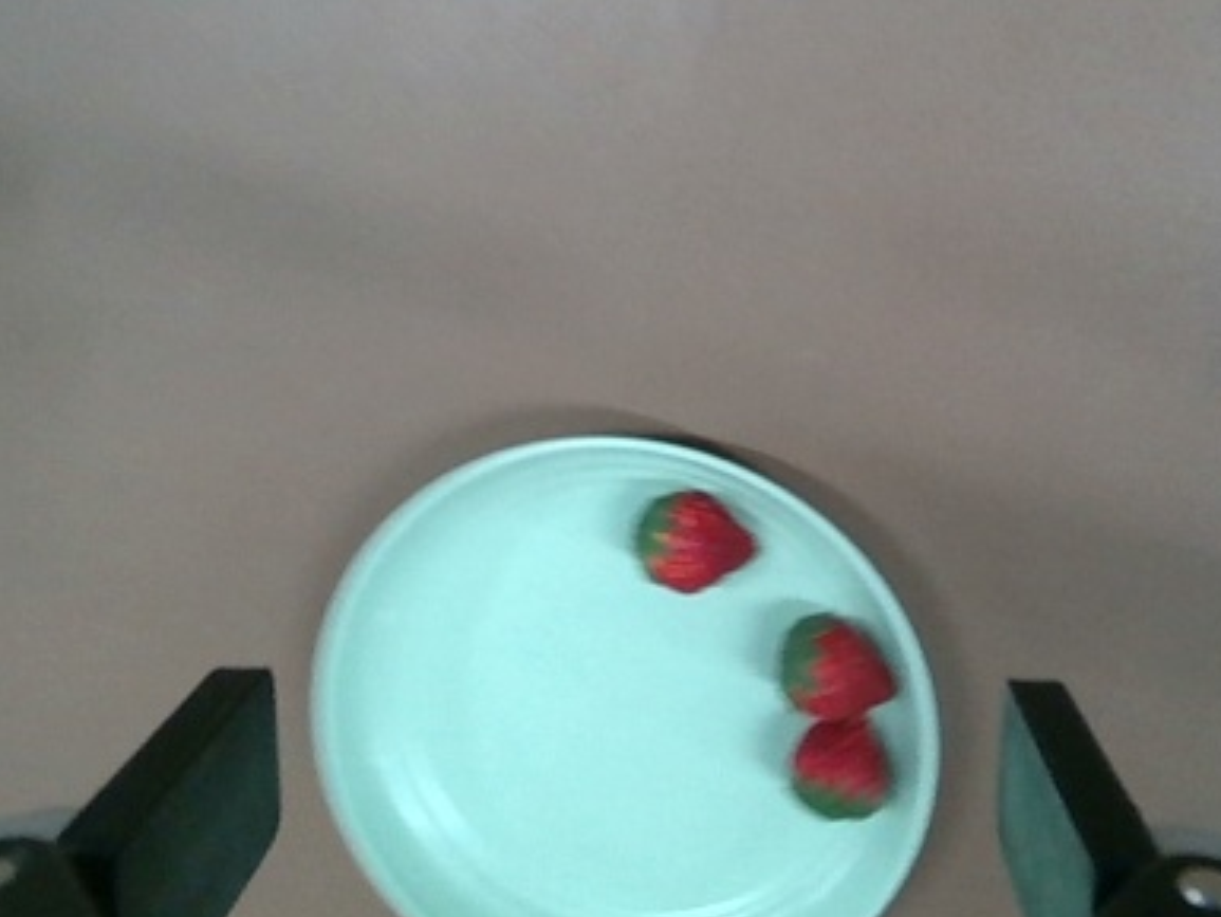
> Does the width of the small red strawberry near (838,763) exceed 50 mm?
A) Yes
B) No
B
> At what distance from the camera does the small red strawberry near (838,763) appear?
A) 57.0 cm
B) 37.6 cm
B
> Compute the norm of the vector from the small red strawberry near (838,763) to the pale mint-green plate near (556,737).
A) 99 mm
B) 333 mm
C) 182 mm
A
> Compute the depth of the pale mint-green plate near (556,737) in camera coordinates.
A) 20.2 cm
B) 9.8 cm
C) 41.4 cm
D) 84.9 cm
C
